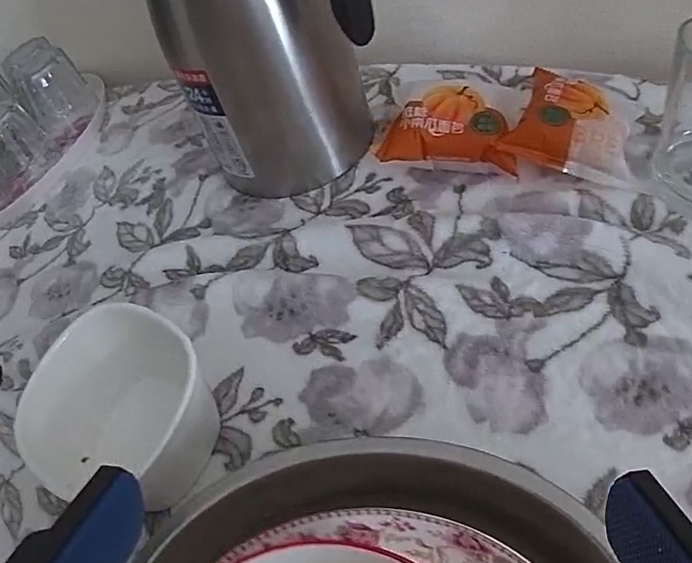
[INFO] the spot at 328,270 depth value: 13.9 inches
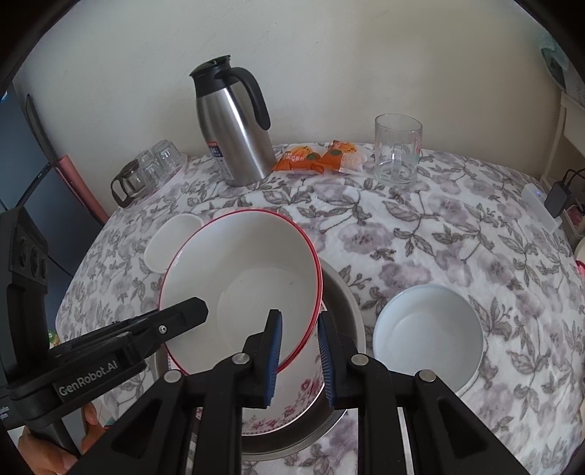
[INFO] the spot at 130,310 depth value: 12.8 inches
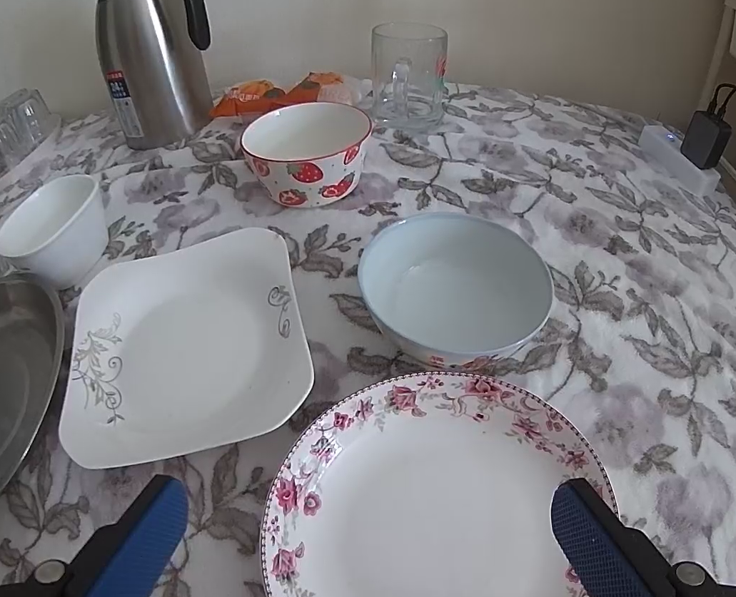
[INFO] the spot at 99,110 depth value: 25.0 inches
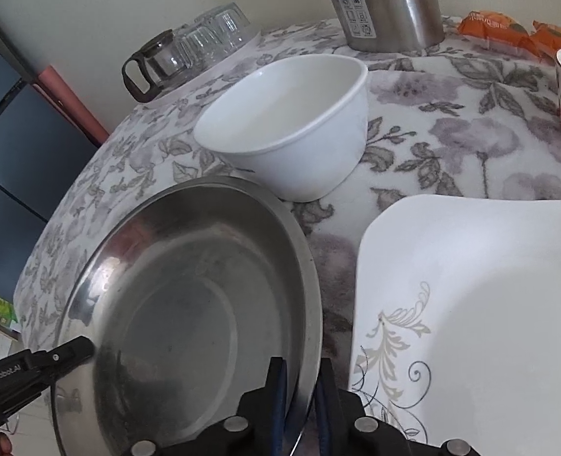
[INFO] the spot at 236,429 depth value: 2.7 inches
